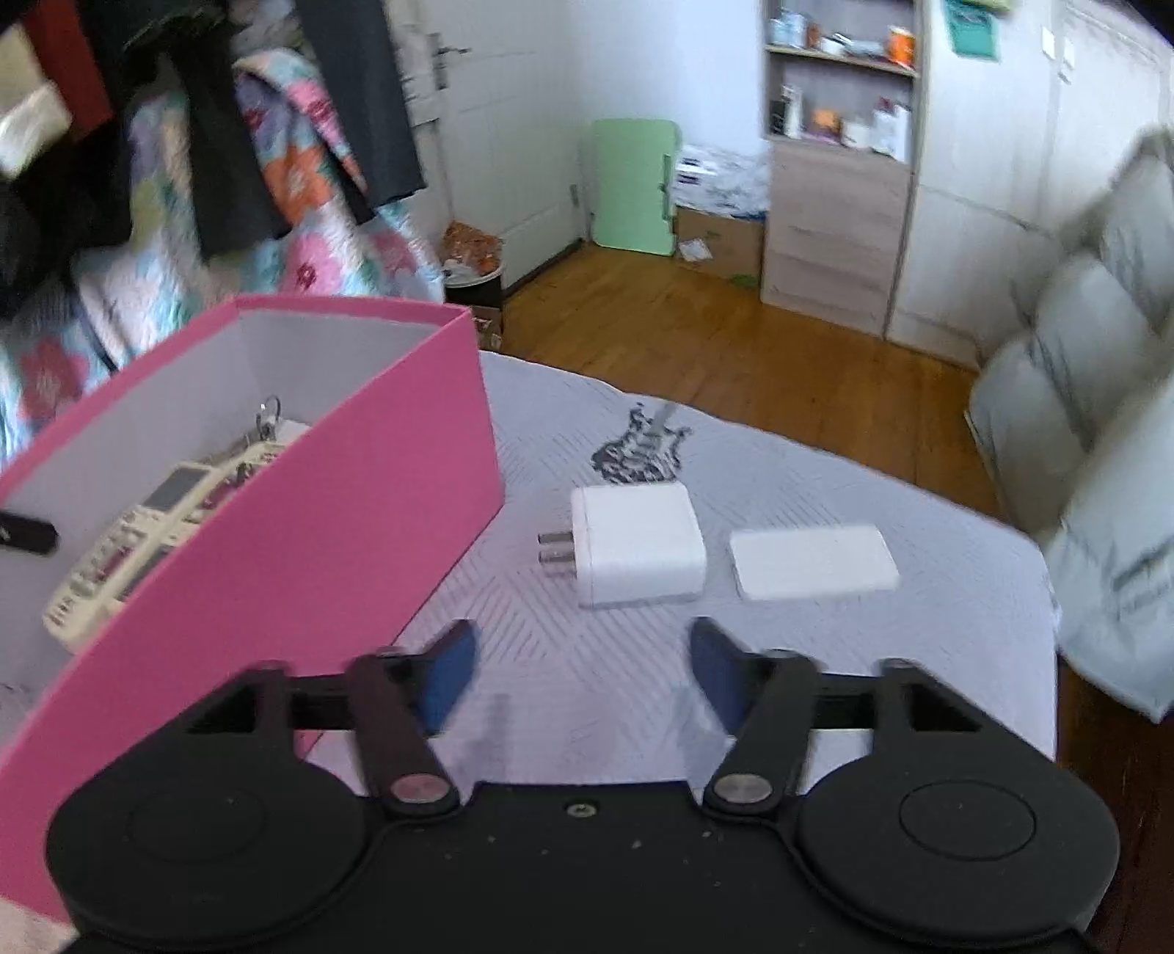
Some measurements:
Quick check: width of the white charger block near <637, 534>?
About 5.5 cm.

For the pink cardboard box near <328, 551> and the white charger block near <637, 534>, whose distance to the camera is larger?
I'd go with the white charger block.

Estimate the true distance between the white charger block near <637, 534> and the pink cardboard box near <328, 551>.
Straight line: 12.4 cm.

